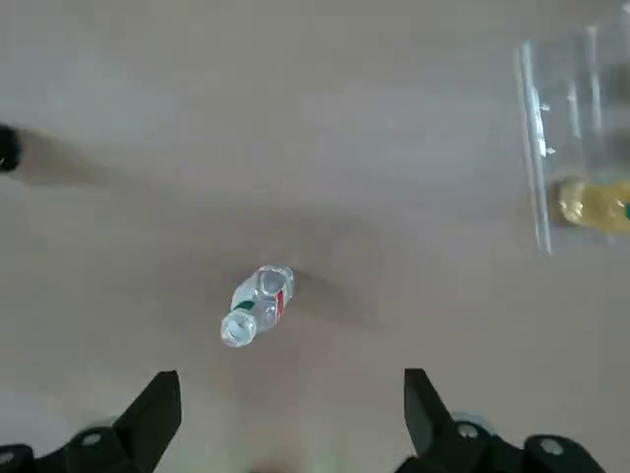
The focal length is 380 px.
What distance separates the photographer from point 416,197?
0.576 meters

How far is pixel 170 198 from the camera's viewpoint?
2.079 feet

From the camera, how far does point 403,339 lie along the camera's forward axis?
2.031 feet

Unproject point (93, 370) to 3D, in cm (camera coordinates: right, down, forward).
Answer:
(-42.3, 25.0, 71.6)

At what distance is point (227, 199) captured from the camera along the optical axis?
61.9cm

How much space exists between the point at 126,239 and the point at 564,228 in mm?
699

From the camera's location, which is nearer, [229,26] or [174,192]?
[229,26]

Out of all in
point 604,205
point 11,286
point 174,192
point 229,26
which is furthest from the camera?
point 11,286

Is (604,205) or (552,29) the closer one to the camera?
(604,205)

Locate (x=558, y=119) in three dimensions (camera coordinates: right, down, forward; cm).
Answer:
(33.8, -16.5, 52.8)

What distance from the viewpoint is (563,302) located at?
0.569 metres

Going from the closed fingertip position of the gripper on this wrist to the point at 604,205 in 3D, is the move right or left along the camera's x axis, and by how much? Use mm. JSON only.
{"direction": "right", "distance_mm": 344}

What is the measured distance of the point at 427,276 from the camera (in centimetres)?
59.5

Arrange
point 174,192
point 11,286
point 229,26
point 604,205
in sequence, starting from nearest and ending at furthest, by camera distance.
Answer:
point 604,205 → point 229,26 → point 174,192 → point 11,286

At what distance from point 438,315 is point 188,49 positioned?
57.1cm

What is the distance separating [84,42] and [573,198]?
767 millimetres

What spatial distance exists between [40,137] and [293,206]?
1.492 ft

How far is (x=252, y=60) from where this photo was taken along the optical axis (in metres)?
0.576

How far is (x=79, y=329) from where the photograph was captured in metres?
0.705

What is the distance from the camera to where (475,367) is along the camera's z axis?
608 millimetres

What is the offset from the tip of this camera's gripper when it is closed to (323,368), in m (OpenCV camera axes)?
(0.021, 0.167, 0.493)

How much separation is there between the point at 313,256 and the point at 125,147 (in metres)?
0.361

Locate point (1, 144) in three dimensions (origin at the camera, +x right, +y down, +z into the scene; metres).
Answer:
(-0.520, -0.155, 0.626)

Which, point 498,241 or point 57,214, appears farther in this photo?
point 57,214

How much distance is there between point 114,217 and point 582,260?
29.45 inches

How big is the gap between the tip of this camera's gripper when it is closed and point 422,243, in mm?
467

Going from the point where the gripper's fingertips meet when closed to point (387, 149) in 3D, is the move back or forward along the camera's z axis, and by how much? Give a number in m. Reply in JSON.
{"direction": "forward", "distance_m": 0.414}
